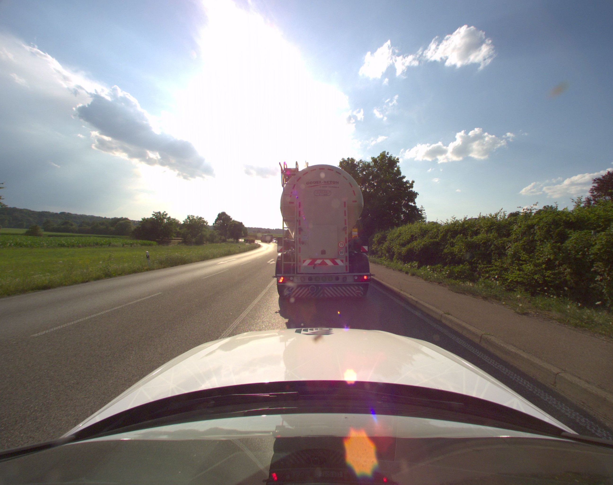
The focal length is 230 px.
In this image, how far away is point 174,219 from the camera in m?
74.0

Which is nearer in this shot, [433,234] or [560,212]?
[560,212]

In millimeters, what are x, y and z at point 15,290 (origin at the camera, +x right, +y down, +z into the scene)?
(-9087, 1488, 7051)

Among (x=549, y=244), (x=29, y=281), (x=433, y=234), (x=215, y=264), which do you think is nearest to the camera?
(x=549, y=244)

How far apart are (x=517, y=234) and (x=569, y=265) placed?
5.55 feet

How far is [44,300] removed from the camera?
241 inches

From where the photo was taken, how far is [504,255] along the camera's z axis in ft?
21.6

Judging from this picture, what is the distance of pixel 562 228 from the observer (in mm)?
5338

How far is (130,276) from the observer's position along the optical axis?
1049 cm

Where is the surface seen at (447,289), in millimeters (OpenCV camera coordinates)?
(3966, 1385, 6677)

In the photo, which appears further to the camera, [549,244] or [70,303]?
[70,303]

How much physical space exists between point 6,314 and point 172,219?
80.6 metres

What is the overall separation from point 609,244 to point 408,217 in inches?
861

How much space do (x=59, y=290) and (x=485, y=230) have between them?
565 inches

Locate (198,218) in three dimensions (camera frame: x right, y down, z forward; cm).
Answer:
(-3696, -725, 7519)

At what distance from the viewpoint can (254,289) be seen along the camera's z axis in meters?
7.49

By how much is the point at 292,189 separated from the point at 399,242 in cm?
884

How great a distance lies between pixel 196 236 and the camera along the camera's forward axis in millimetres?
75604

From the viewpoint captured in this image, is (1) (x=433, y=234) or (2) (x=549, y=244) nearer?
(2) (x=549, y=244)

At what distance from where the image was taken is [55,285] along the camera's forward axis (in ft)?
26.0

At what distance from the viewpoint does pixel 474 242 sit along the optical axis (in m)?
7.68

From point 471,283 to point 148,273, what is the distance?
1364 cm

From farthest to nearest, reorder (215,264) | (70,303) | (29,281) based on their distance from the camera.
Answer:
(215,264) > (29,281) > (70,303)
